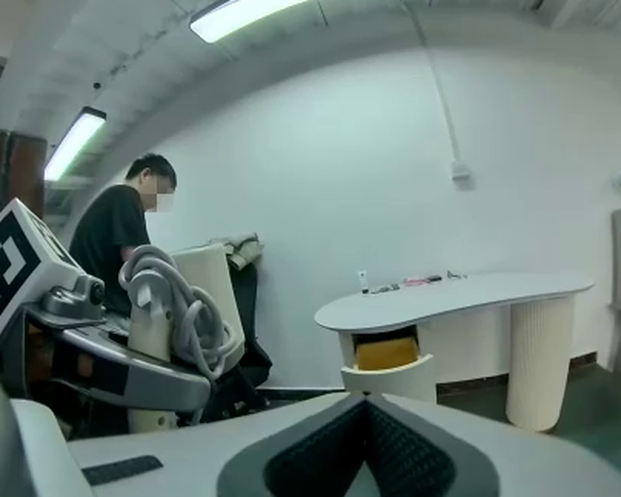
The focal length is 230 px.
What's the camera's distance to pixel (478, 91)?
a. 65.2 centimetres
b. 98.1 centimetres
b

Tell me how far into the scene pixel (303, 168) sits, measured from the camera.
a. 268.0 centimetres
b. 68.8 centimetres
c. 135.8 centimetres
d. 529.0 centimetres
c

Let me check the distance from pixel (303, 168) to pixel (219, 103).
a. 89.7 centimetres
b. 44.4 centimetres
a

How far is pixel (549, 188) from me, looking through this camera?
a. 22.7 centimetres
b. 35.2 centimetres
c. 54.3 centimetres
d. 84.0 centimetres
d

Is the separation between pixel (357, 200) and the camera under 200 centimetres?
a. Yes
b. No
a

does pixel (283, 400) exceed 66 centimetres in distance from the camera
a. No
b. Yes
b

